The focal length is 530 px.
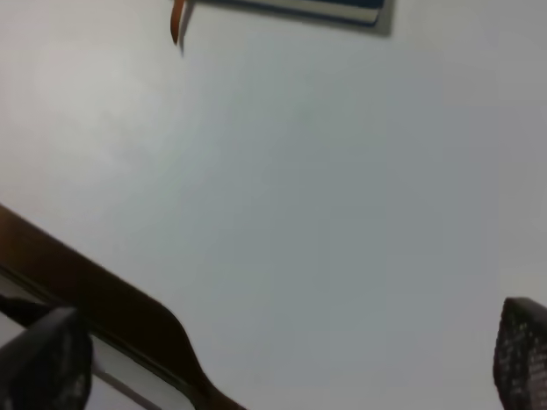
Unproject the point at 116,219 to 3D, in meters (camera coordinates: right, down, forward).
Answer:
(-0.103, 0.010, 0.353)

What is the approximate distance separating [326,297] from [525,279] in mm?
127

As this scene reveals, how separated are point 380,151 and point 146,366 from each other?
0.205 meters

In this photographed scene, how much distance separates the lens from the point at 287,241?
348 mm

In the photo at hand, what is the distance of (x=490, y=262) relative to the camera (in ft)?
1.129

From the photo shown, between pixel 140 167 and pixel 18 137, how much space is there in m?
0.086

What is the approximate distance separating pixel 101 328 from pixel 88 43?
199 mm

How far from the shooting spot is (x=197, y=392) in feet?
1.072

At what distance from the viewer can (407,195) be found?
0.355 meters

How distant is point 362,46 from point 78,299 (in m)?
0.257

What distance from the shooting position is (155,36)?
38.4 cm

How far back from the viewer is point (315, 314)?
1.107ft

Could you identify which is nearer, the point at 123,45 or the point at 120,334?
the point at 120,334

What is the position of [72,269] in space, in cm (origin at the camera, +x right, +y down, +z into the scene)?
(-12.9, 4.1, 34.6)

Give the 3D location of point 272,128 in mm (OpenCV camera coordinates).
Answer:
(-1, -52, 367)

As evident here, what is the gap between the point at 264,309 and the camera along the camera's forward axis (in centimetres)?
33.8

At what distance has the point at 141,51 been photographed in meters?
0.382

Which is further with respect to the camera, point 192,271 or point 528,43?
point 528,43

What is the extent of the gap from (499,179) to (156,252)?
0.755 feet

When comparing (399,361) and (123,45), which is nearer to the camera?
(399,361)

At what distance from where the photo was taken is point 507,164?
35.9cm
